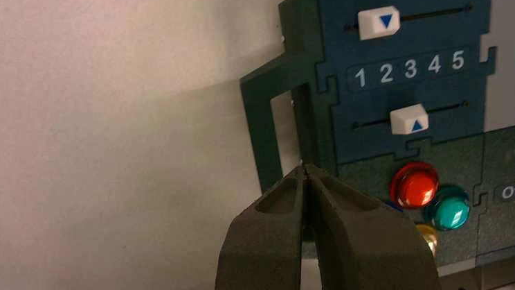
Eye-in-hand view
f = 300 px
The z-distance from the camera to the top switch at (378, 21) is 6.0 inches.
The object referred to as the top switch at (378, 21) is roughly 0.8 inches long.
Edge to edge, the top switch at (378, 21) spans 0.6 inches.
